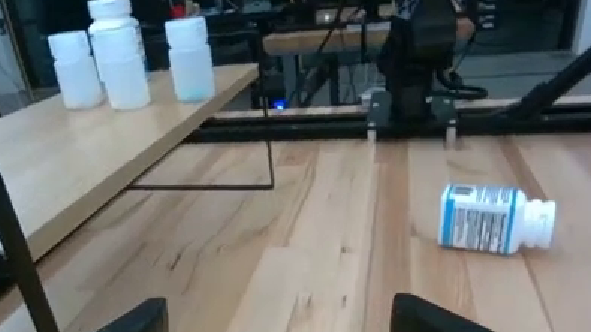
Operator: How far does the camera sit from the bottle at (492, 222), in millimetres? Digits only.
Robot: 393
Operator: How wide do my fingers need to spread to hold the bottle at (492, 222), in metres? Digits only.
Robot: 0.053
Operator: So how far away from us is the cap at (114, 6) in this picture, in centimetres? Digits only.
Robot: 38.7
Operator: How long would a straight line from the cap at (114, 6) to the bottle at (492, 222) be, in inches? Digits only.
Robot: 13.9
